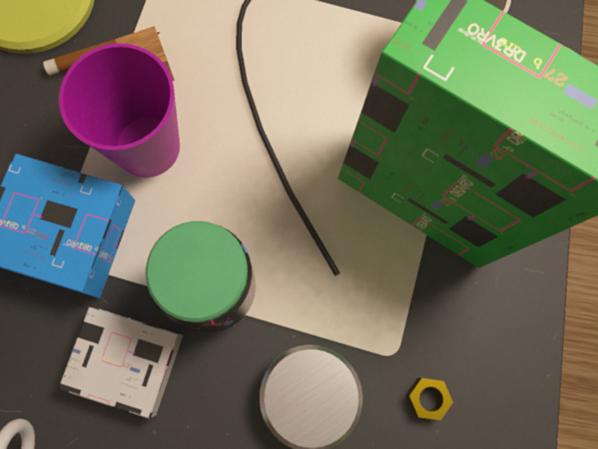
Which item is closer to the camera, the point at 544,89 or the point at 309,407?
the point at 544,89

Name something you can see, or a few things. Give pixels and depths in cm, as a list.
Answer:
- cup (123, 108): 53.1 cm
- box (496, 132): 32.9 cm

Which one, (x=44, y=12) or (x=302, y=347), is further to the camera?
(x=44, y=12)

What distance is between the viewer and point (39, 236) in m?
0.48

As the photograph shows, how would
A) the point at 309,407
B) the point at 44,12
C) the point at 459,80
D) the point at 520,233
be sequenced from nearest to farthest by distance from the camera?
the point at 459,80, the point at 520,233, the point at 309,407, the point at 44,12

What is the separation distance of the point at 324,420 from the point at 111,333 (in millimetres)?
191

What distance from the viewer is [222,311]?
41.5cm

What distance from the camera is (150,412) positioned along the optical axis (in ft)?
1.56

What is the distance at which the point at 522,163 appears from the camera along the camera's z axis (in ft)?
1.12

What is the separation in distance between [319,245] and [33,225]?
0.25 m

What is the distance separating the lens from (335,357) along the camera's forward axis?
486 millimetres

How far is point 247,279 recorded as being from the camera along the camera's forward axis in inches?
17.22

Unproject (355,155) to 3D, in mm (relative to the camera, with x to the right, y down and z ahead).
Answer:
(46, -56, 478)

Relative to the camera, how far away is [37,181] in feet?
1.61

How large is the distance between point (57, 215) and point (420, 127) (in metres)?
0.31

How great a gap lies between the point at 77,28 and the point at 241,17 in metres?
0.16

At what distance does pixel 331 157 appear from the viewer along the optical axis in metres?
0.56

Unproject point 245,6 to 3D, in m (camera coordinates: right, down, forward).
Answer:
(-0.054, -0.219, 0.586)
